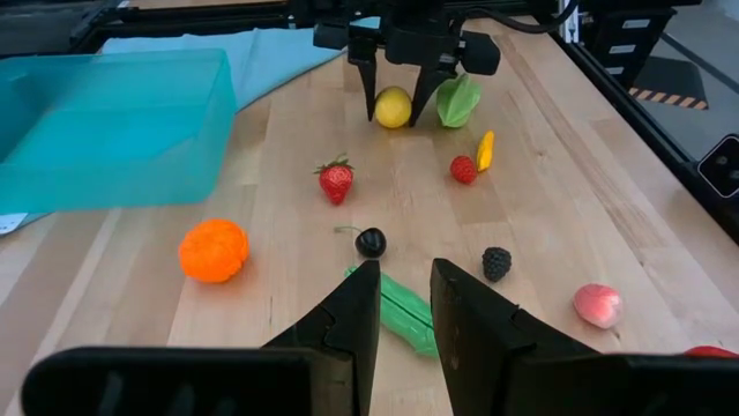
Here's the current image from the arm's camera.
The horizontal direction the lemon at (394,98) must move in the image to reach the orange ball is left.
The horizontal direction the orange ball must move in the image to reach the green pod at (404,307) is right.
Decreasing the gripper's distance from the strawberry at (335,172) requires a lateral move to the left.
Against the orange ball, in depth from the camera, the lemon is farther.
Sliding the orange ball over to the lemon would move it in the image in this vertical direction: up.
